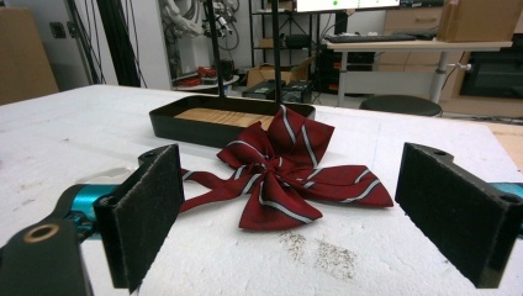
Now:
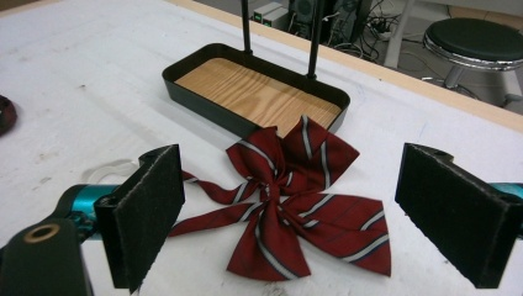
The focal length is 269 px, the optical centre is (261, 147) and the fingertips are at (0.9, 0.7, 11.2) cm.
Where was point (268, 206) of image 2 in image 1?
[267, 176]
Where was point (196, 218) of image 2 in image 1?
[200, 196]
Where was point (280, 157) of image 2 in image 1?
[268, 145]
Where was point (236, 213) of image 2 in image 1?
[238, 187]
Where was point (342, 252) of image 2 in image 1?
[345, 197]
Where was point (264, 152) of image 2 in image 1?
[253, 145]
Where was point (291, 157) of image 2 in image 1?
[277, 145]
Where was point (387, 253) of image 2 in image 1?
[384, 189]
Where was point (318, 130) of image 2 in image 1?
[296, 117]
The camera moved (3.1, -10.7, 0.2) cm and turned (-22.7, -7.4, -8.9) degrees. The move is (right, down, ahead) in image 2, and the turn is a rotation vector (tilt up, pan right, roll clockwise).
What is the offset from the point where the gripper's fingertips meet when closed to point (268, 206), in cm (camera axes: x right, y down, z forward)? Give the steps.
Match in image 1: (267, 176)
Lens distortion: small
With the camera's turn undone = (267, 176) rotated by (22.7, 7.4, 8.9) degrees = (307, 71)
Parallax in y = 71 - 206 = -135 px
Pixels from centre = 71 - 147 = -76 px
Depth = (focal length * move down - pixels from centre * move ahead) / parallax = (269 * (-10.7) - (-76) * 0.2) / (-135) = (-2878.3 - (-15.2)) / (-135) = -2863.1 / (-135) = 21.2 cm
Right of the camera = (x - centre x) * depth / focal length = (268 - 261) * 21.2 / 269 = 0.6 cm
Down from the camera = (y - centre y) * depth / focal length = (206 - 147) * 21.2 / 269 = 4.6 cm
From the fingertips = (right, down, depth) - fingertips = (0.6, 4.6, 21.2) - (0.9, 0.7, 11.2) = (-0.3, 3.9, 10.0) cm
Would the fingertips close on that exact spot? no
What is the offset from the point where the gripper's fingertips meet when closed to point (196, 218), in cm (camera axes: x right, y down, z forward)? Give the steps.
Match in image 1: (200, 196)
Lens distortion: small
With the camera's turn undone = (200, 196) rotated by (22.7, 7.4, 8.9) degrees = (237, 81)
Parallax in y = 81 - 218 = -137 px
Pixels from centre = 81 - 147 = -66 px
Depth = (focal length * move down - pixels from centre * move ahead) / parallax = (269 * (-10.7) - (-66) * 0.2) / (-137) = (-2878.3 - (-13.2)) / (-137) = -2865.1 / (-137) = 20.9 cm
Right of the camera = (x - centre x) * depth / focal length = (196 - 261) * 20.9 / 269 = -5.1 cm
Down from the camera = (y - centre y) * depth / focal length = (218 - 147) * 20.9 / 269 = 5.5 cm
From the fingertips = (right, down, depth) - fingertips = (-5.1, 5.5, 20.9) - (0.9, 0.7, 11.2) = (-6.0, 4.8, 9.7) cm
Would the fingertips close on that exact spot? no
